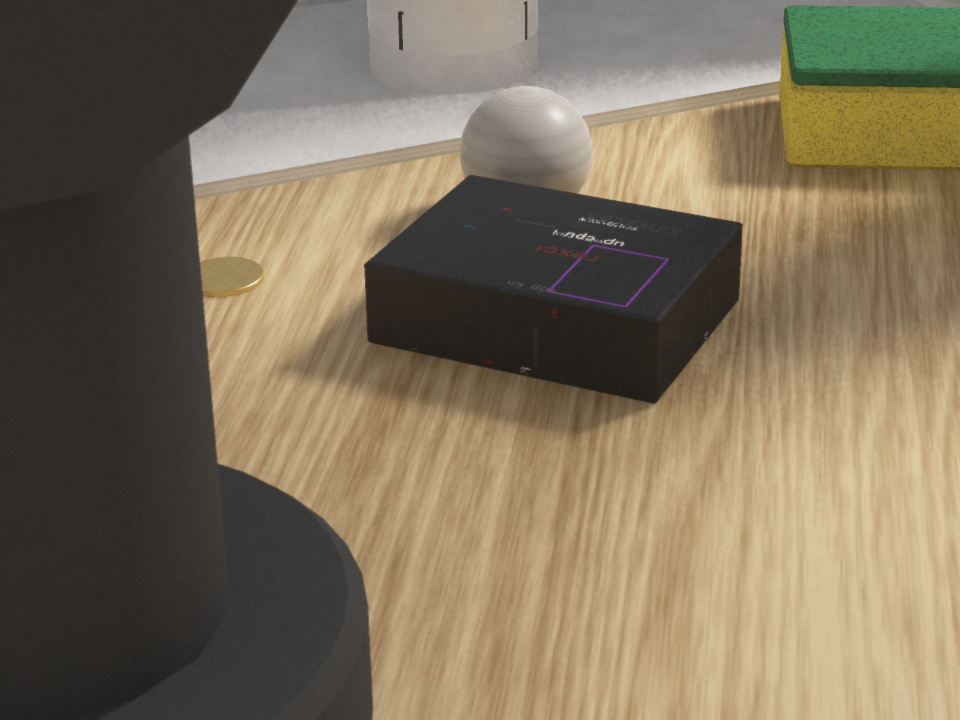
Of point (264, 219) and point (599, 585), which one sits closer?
point (599, 585)

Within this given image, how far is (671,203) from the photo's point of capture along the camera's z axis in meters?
0.69

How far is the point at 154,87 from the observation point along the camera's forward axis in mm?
331

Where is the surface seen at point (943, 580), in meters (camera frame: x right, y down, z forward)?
(0.110, 0.052, 0.495)

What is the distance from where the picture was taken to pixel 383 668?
468 mm

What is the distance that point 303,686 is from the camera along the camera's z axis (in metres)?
0.41

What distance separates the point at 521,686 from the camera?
0.46 metres

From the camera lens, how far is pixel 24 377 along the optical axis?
0.36 metres

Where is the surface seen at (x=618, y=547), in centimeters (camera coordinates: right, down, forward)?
(3.4, 4.6, 51.0)

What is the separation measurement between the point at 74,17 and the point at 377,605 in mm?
206

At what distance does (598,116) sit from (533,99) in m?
0.09

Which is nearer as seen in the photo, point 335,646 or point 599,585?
point 335,646

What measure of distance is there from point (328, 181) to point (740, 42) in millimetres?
191

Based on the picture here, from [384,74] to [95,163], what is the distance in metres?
0.45

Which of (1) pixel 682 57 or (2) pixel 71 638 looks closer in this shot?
(2) pixel 71 638

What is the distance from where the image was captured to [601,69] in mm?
782

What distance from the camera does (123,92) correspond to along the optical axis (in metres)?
0.33
